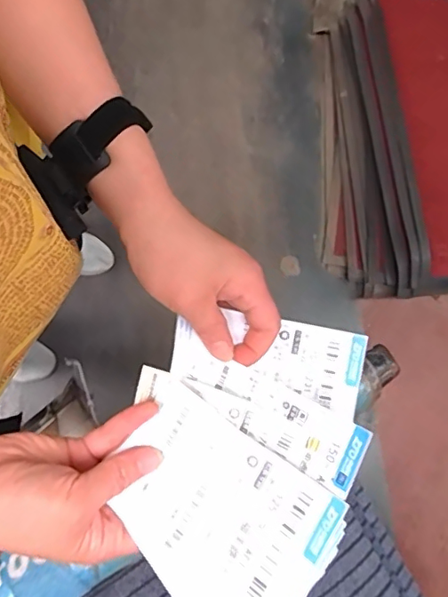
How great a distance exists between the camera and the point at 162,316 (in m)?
1.399

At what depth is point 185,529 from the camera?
1.087 feet

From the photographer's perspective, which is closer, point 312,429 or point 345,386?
point 312,429

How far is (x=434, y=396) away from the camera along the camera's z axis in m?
1.616

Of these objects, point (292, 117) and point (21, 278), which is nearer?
point (21, 278)

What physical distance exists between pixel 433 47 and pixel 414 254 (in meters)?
0.646

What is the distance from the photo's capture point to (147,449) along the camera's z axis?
0.342m

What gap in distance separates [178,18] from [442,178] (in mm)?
980

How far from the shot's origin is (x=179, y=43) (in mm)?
1669

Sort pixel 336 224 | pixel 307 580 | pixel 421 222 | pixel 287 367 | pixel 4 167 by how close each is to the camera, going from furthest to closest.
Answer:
pixel 336 224, pixel 421 222, pixel 287 367, pixel 307 580, pixel 4 167

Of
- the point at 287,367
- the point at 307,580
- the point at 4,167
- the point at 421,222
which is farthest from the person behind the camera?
the point at 421,222

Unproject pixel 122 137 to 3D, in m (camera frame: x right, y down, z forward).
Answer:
(-0.066, -0.105, 0.333)

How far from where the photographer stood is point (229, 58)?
5.508ft

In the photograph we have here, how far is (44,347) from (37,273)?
108.9cm

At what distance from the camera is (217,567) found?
322 millimetres

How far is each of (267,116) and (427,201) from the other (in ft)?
1.864

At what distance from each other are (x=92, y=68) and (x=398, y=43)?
4.824 feet

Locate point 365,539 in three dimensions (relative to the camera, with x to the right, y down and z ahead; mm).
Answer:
(269, 457, 1067)

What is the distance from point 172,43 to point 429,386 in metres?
1.342

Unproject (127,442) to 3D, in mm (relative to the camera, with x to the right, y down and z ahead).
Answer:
(-62, 92, 348)

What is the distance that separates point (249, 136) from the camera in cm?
161.6

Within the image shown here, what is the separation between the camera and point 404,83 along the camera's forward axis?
1.520 metres

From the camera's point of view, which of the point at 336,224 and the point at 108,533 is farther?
the point at 336,224
